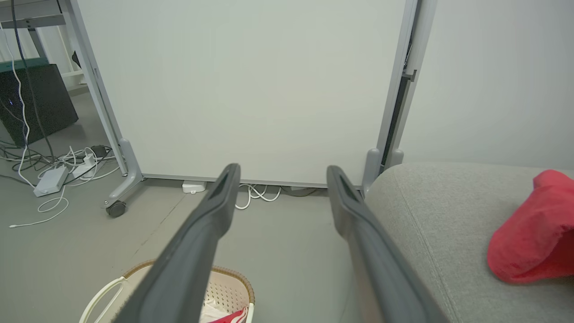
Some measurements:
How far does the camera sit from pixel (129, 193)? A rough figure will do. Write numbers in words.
ninety-four centimetres

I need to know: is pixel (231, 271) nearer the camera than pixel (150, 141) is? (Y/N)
Y

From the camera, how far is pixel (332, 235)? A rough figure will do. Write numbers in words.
seventy-four centimetres

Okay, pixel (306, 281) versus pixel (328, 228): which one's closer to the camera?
pixel (306, 281)

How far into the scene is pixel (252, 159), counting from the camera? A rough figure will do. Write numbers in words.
eighty-four centimetres

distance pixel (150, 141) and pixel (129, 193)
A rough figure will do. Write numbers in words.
twenty-eight centimetres

